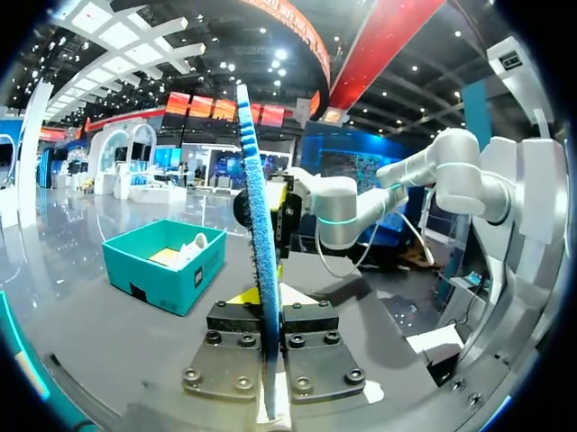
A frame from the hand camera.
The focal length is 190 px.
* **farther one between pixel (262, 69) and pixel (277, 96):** Pixel (277, 96)
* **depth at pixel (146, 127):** 4.78 m
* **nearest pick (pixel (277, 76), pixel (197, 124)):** Pixel (277, 76)
